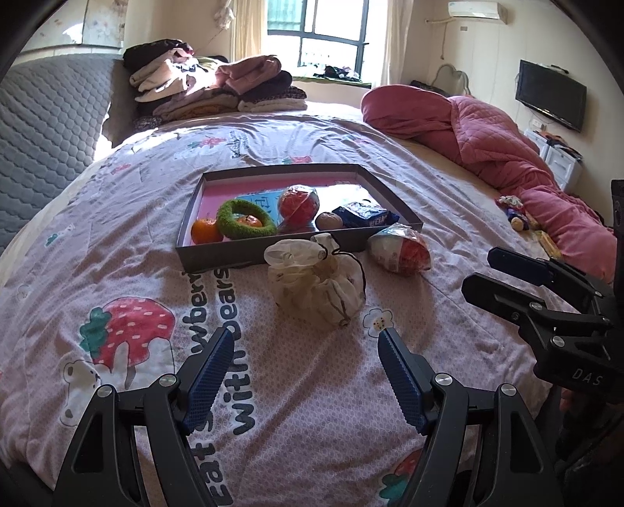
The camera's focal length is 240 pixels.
Input: Is the spot at (x=180, y=95) nearer than 200 cm to the camera or not?
Output: yep
Input: At what distance from the camera does the spot at (x=359, y=292) appear in centimetres? Just the number.
Output: 21
Input: Which one is less deep in the scene, the spot at (x=307, y=146) or the spot at (x=137, y=246)?
Output: spot at (x=137, y=246)
Input: What depth would a depth sensor at the camera report for the spot at (x=353, y=284) in centimetres? Just the number.
Output: 21
Input: Find how much deeper the spot at (x=487, y=176) is than the spot at (x=157, y=162) in this image. [centimetres] Just the number.
Output: 11
